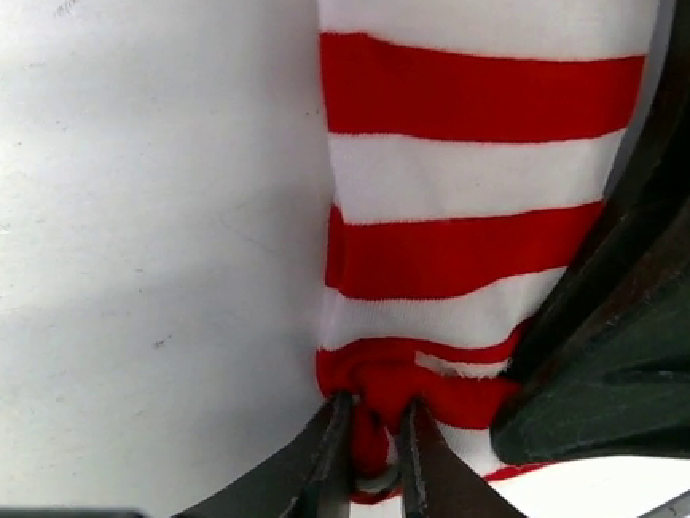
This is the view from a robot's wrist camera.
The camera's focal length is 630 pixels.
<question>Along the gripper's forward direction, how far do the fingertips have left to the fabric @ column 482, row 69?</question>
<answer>about 39 millimetres</answer>
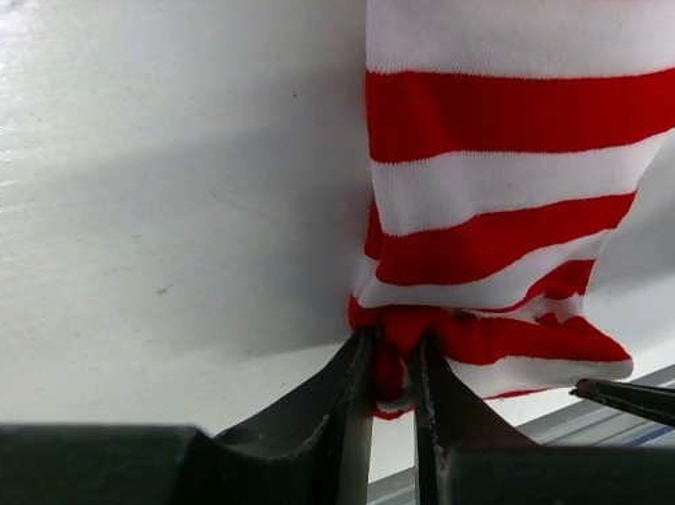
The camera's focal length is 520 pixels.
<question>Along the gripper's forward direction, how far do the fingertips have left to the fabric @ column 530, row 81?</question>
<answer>about 15 millimetres</answer>
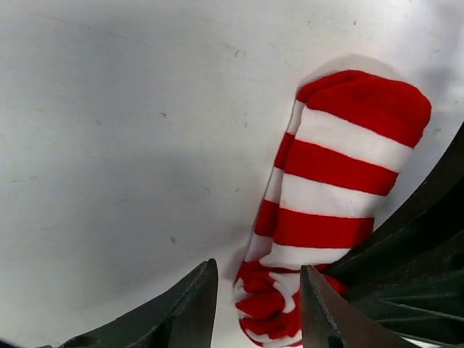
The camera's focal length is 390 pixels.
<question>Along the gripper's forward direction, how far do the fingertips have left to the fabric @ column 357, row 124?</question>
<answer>about 73 millimetres</answer>
